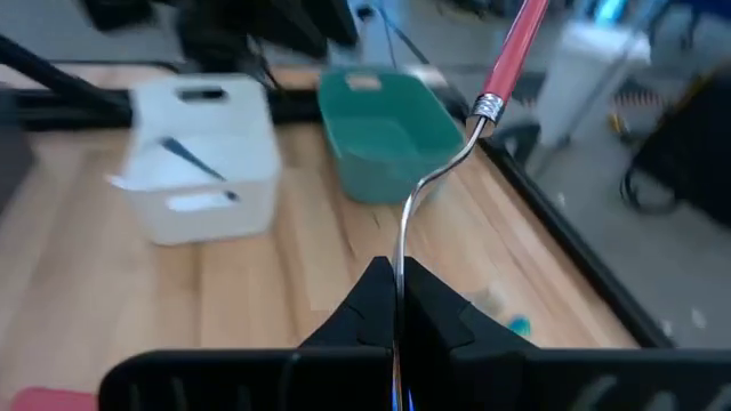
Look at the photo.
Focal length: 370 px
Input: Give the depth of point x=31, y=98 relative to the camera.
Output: about 0.47 m
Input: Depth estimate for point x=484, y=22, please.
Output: about 3.89 m
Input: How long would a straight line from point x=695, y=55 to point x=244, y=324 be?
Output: about 5.04 m
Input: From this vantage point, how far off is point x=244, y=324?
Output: about 0.31 m
